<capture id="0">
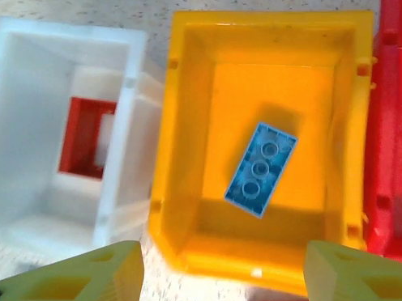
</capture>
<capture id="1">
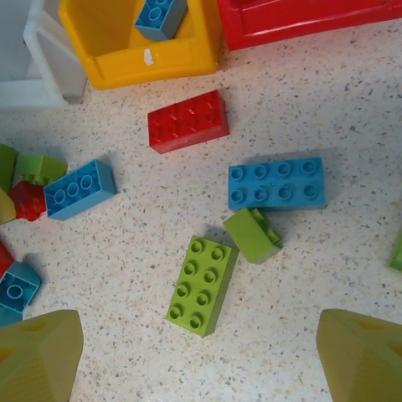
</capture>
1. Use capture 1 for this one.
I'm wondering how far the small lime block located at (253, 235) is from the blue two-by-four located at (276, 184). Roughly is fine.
39 mm
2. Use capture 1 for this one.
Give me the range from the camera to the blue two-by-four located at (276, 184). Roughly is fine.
220 mm
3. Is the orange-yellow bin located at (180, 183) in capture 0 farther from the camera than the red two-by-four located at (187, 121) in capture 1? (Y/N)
N
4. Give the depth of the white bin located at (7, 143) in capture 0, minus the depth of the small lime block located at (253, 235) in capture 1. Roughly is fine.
35 mm
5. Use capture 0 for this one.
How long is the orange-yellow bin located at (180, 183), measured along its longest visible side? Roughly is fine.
180 mm
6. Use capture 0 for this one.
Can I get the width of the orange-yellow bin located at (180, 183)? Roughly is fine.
118 mm
